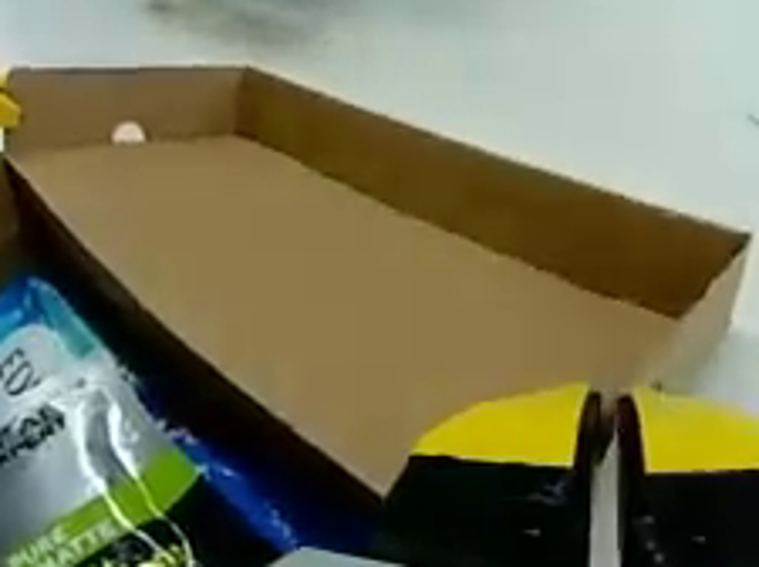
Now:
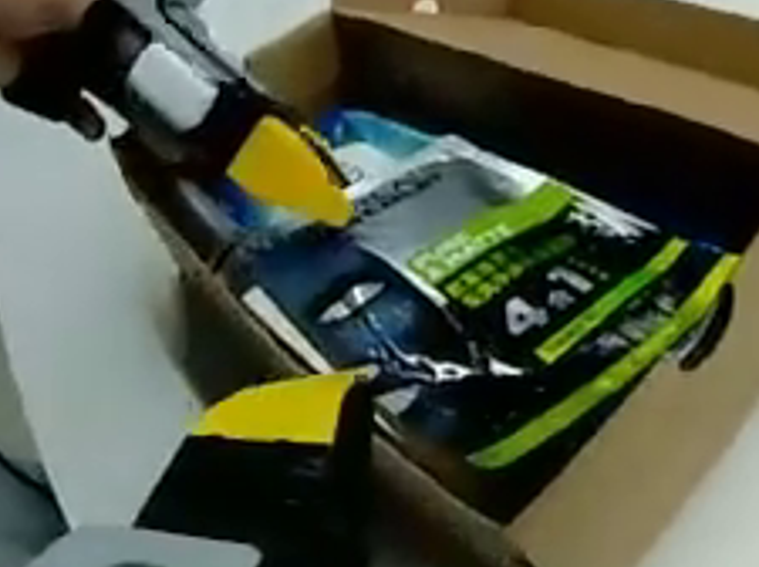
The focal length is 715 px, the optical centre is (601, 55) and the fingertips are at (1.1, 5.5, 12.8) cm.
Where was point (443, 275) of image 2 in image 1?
out of view
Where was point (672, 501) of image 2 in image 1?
out of view
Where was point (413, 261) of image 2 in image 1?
[7, 562]
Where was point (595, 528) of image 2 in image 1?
out of view
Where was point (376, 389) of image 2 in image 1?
out of view
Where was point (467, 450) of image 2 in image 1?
out of view
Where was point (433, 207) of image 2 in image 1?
[44, 477]
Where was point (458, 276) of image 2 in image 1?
out of view
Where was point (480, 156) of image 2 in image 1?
[117, 393]
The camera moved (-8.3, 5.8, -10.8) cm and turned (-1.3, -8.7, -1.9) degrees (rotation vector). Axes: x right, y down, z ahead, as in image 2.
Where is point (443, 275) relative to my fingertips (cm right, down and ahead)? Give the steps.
Match in image 1: out of view, so can't triangulate
Estimated depth: about 23.4 cm
Right of the camera: about -5.4 cm
Down from the camera: about 7.6 cm
From the fingertips = (right, down, depth) - fingertips = (-5.4, 7.6, 23.4) - (1.1, 5.5, 12.8) = (-6.5, 2.1, 10.6) cm
Would the fingertips close on that exact spot? no
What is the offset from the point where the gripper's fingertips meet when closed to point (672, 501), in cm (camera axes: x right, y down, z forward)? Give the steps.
Match in image 1: out of view, so can't triangulate
Estimated depth: about 19.7 cm
Right of the camera: about 2.3 cm
Down from the camera: about 14.3 cm
From the fingertips = (right, down, depth) - fingertips = (2.3, 14.3, 19.7) - (1.1, 5.5, 12.8) = (1.2, 8.8, 6.9) cm
Would the fingertips close on that exact spot? no
